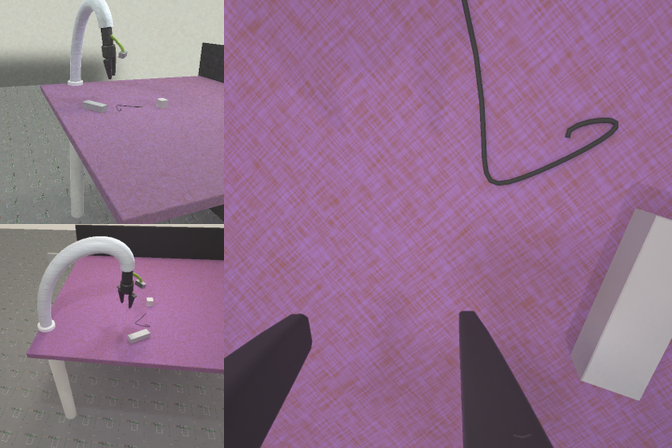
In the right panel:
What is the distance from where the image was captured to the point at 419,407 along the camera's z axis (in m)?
0.25

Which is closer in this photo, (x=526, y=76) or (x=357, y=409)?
(x=526, y=76)

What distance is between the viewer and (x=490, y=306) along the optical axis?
0.23 metres

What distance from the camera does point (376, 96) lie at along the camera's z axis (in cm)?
21.2

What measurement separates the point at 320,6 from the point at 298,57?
0.108 feet

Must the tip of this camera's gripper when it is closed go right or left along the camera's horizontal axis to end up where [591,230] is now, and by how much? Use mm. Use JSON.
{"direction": "right", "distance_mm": 112}

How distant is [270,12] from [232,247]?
0.16 m

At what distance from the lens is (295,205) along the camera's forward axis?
0.763 ft

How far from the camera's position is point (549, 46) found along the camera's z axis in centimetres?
19.4

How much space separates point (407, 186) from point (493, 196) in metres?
0.06

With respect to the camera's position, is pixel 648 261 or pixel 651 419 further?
pixel 651 419

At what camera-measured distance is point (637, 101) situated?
0.19m

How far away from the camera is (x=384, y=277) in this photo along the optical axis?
0.23 metres

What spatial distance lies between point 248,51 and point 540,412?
0.32 metres

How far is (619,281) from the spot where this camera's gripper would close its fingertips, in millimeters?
150

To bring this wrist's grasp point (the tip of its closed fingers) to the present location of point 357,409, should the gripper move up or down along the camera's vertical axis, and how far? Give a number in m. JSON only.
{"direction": "down", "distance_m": 0.111}

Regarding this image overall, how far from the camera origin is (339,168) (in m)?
0.22

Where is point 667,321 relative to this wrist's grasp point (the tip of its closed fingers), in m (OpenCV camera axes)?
(0.146, 0.021, 0.081)

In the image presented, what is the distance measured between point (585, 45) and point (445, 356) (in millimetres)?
221

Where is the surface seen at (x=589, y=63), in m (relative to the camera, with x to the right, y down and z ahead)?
(0.083, -0.094, 0.193)

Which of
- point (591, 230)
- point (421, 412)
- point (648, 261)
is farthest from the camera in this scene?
point (421, 412)

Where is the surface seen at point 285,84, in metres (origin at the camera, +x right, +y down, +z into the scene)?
(-0.106, -0.091, 0.217)

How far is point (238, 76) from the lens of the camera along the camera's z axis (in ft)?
0.72

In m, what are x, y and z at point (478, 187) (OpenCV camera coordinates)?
(0.019, -0.024, 0.215)

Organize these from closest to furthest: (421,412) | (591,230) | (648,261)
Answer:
(648,261), (591,230), (421,412)

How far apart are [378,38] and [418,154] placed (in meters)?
0.07
